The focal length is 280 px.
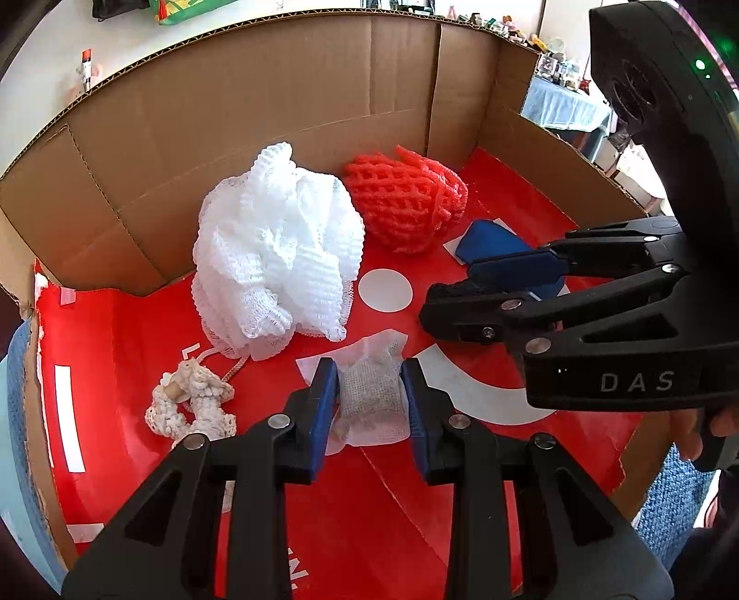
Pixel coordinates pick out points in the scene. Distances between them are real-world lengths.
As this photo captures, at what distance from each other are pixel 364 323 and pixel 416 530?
0.11 meters

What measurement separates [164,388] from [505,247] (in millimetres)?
213

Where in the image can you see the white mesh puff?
(276,249)

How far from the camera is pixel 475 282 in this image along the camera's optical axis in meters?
0.15

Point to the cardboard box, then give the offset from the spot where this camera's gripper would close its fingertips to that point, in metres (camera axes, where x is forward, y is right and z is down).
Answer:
(276, 93), offset (-0.017, -0.045, -0.138)

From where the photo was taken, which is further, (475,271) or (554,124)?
(554,124)

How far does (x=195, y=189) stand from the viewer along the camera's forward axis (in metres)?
0.13

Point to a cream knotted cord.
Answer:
(194,406)

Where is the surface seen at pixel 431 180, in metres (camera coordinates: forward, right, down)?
(0.138, 0.034, -0.060)

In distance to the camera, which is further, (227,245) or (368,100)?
(368,100)

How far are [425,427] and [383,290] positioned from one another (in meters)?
0.10

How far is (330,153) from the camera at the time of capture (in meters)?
0.16

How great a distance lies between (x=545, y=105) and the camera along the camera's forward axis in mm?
695

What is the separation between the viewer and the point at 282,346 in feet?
0.42

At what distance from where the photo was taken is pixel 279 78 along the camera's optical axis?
0.353ft

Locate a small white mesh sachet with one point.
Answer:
(369, 393)

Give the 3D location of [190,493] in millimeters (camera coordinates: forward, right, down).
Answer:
(45, -41, 46)

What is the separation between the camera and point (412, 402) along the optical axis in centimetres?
9.0

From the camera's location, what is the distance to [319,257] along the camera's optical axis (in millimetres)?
112

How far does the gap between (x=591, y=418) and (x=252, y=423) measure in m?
0.19
